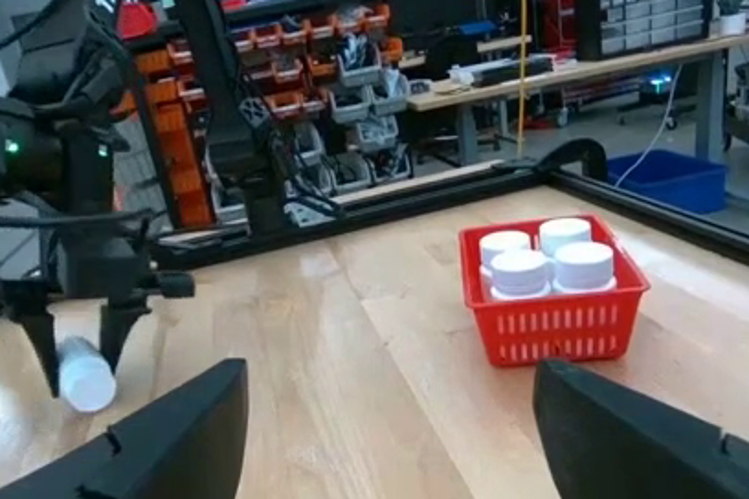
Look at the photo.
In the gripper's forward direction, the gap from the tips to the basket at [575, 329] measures 26 centimeters.
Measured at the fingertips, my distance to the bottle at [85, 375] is 40 centimeters.
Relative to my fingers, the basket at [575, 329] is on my right.
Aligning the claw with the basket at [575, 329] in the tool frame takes 15 centimeters right and 11 centimeters down.
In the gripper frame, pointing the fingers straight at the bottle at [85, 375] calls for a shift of 20 centimeters left and 17 centimeters down.
